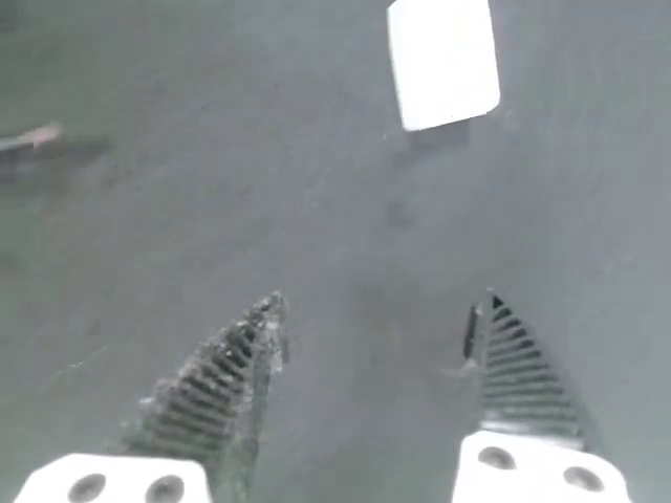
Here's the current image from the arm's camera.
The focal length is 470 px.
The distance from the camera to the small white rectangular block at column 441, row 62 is 18.0 centimetres.
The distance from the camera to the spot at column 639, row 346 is 25.9 centimetres.
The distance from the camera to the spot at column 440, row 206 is 20.9 centimetres.
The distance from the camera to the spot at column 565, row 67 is 21.0 centimetres.
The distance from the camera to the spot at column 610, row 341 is 25.2 centimetres.
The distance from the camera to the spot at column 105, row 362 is 18.3 centimetres.
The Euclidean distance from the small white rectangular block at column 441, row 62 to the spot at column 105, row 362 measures 17.1 centimetres.
